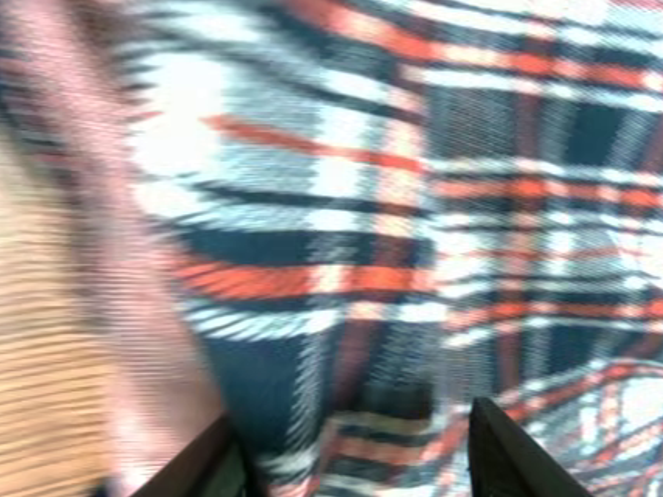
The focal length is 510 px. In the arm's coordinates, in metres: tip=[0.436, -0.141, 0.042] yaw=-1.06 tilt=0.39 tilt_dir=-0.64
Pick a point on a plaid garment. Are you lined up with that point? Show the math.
Plaid garment: at (499, 188)
Going straight down, the gripper lands at: (326, 354)
Gap right in the image: about 0.054 m
Gap up in the image: about 0.034 m
Image right, in the arm's axes = (cos(yaw), sin(yaw)) = (cos(-1.06), sin(-1.06)) = (0.489, -0.872)
Image up, in the arm's axes = (-sin(yaw), cos(yaw)) = (0.872, 0.489)
Move = gap right * image right + gap up * image up = 0.054 * (0.489, -0.872) + 0.034 * (0.872, 0.489) = (0.056, -0.030) m
Target = tip + move = (0.436, -0.141) + (0.056, -0.030) = (0.492, -0.171) m
Distance to move = sqrt(0.056^2 + (-0.030)^2) = 0.064 m
Lined up (within 0.02 m)? 0.064 >= 0.02, so no
